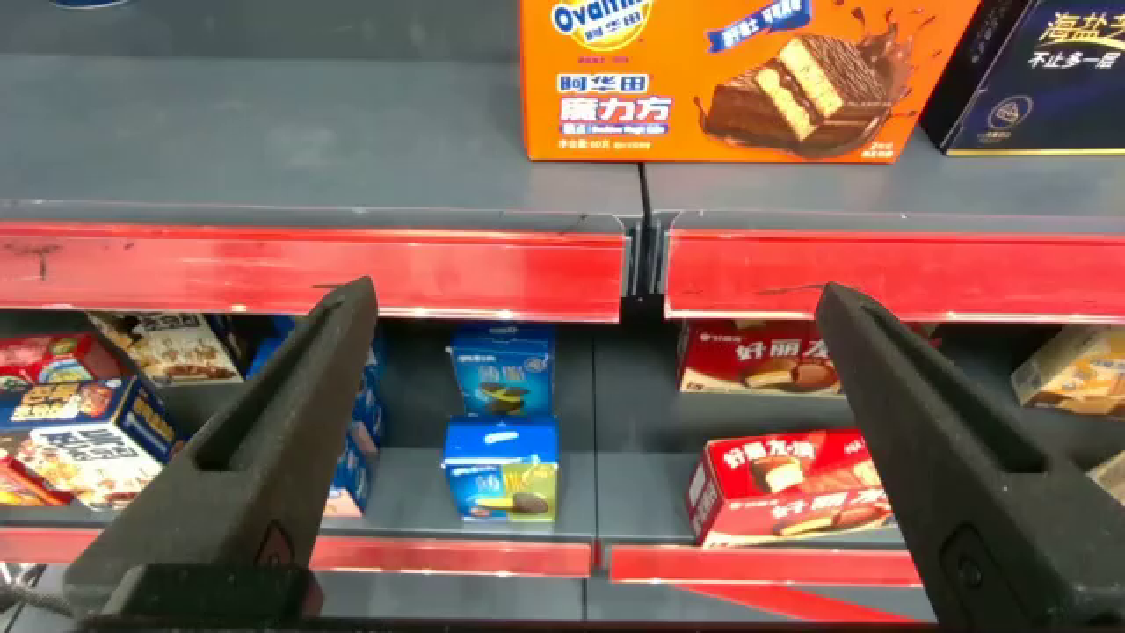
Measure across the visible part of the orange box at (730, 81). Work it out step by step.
True size ≈ 18.2 cm
Opposite edges: (522, 81), (936, 81)
Size in pixels = 936 − 522 = 414 px
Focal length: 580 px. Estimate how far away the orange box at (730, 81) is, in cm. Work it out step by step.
Distance from the camera = focal length × true size ÷ size in pixels = 580 × 18.2 ÷ 414 = 25.5 cm
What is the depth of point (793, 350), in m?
0.625
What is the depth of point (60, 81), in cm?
33.4
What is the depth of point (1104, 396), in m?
0.635
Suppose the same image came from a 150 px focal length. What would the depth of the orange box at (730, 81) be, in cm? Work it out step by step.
Distance from the camera = focal length × true size ÷ size in pixels = 150 × 18.2 ÷ 414 = 6.6 cm
